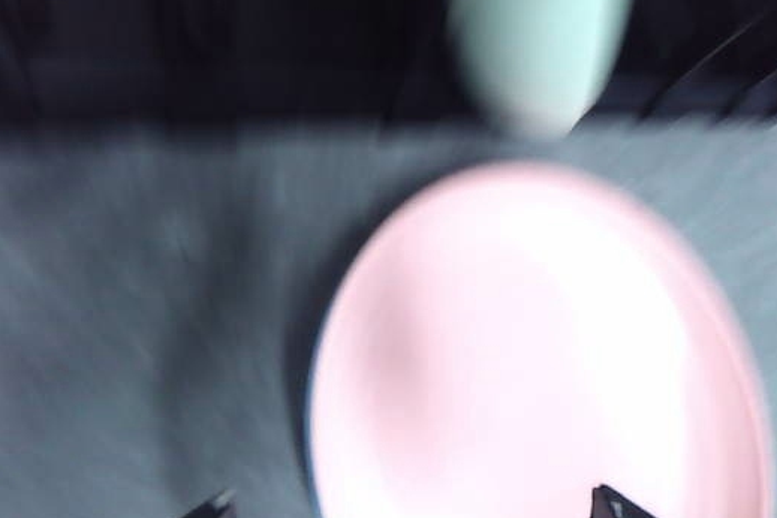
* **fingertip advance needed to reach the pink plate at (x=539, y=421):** 15 centimetres
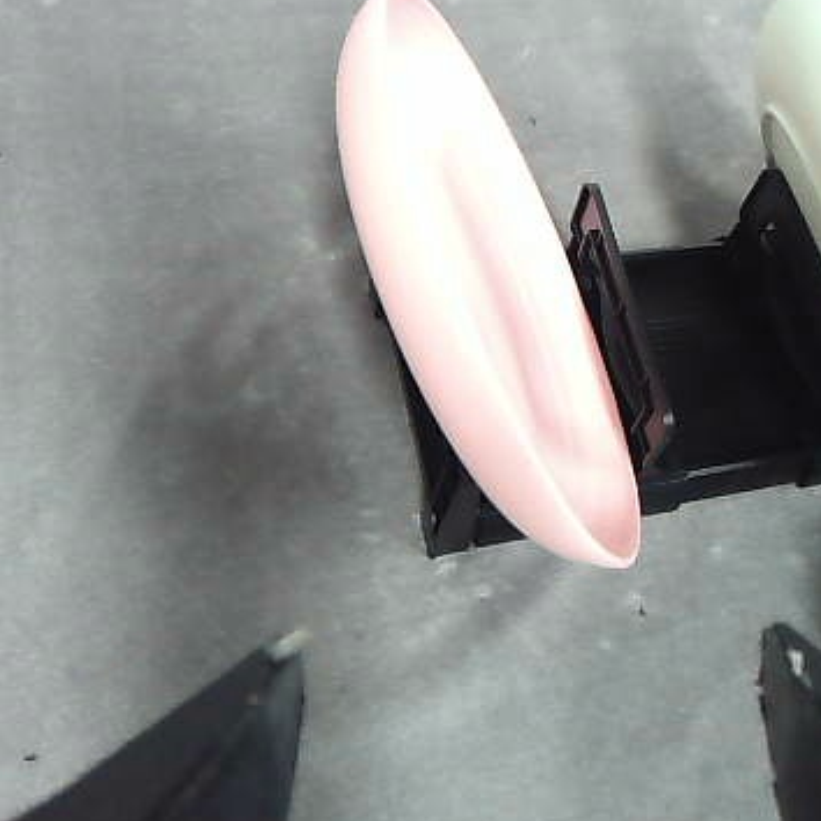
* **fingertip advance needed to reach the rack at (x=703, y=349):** 33 centimetres
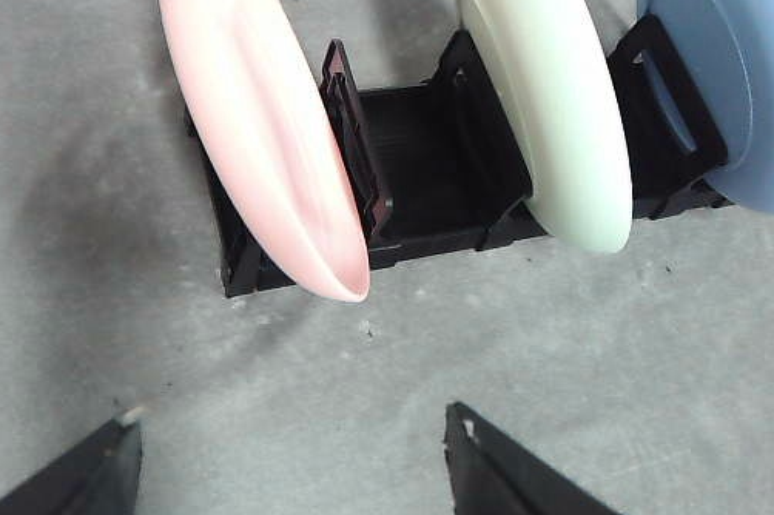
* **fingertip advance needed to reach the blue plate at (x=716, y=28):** 29 centimetres
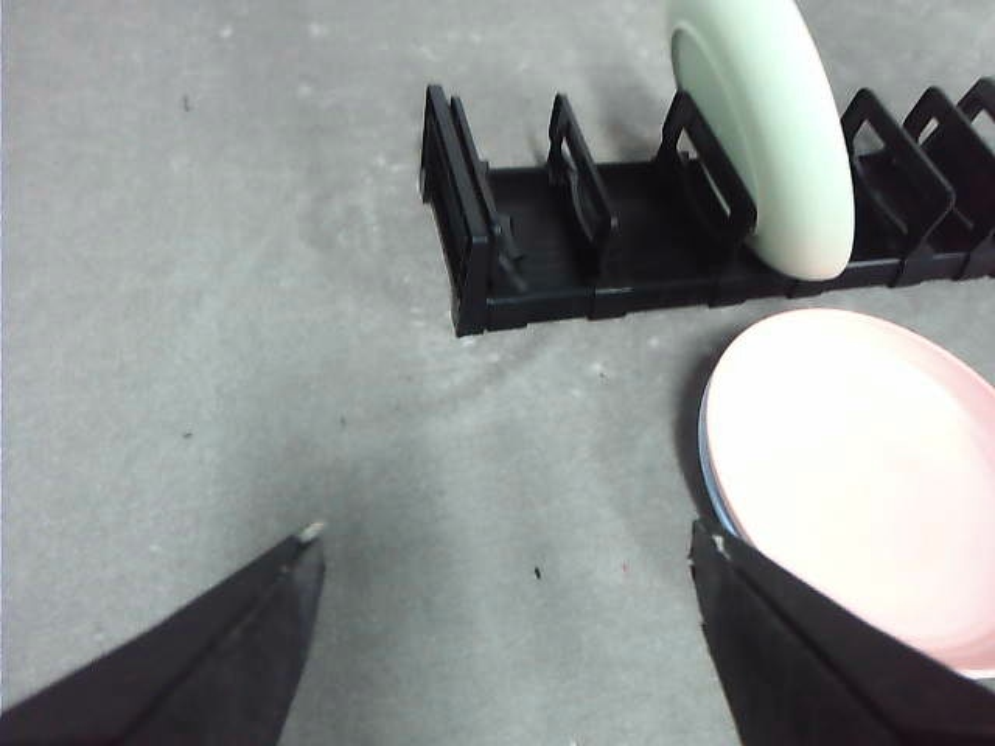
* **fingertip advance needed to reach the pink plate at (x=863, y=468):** 24 centimetres
